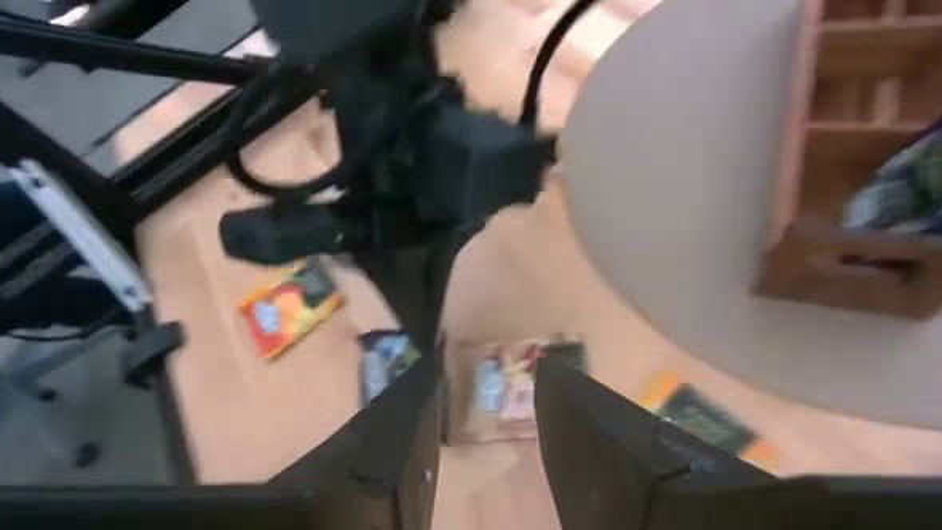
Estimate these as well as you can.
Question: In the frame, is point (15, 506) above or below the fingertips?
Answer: below

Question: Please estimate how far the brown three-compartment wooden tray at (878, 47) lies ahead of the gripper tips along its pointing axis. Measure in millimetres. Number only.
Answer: 236

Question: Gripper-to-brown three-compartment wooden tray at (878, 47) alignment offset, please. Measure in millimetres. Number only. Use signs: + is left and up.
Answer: (-245, 84)

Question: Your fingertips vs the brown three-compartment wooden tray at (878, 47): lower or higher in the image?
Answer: lower

